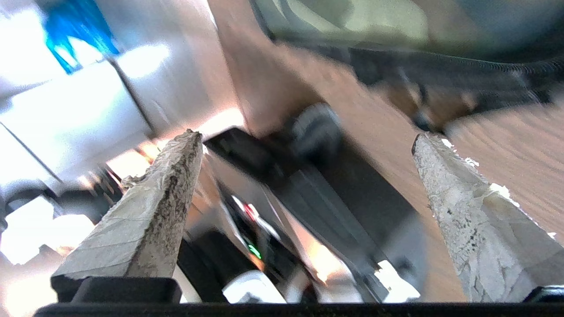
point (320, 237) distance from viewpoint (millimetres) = 413
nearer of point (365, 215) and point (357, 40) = point (357, 40)
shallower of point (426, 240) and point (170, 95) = point (426, 240)
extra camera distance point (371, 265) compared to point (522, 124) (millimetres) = 75
